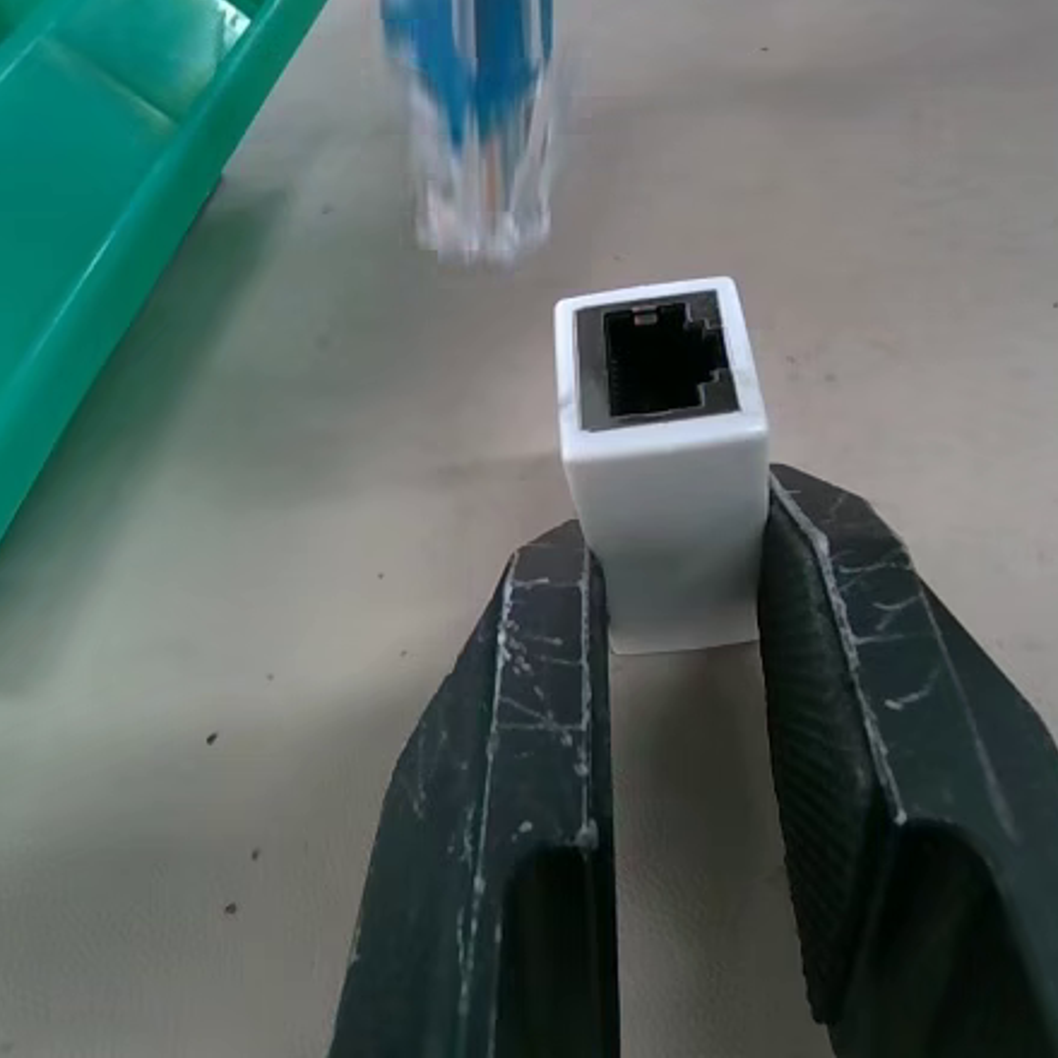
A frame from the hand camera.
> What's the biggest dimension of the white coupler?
About 3.8 centimeters.
